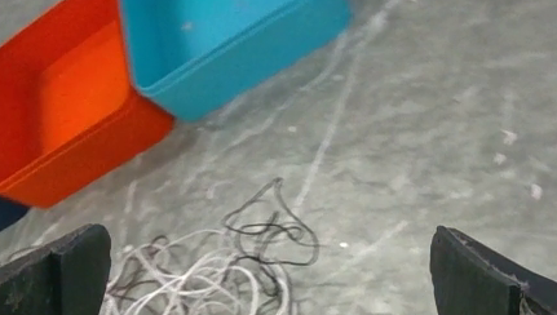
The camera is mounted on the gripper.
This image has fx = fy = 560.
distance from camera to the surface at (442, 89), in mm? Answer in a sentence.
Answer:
The depth of the surface at (442, 89) is 397 mm.
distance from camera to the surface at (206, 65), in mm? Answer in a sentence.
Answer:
The depth of the surface at (206, 65) is 452 mm.
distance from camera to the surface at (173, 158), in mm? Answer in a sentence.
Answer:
The depth of the surface at (173, 158) is 502 mm.
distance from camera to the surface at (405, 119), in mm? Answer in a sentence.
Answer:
The depth of the surface at (405, 119) is 403 mm.
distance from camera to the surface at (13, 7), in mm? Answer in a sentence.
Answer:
The depth of the surface at (13, 7) is 753 mm.
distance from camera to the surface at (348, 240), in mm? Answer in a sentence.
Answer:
The depth of the surface at (348, 240) is 389 mm.
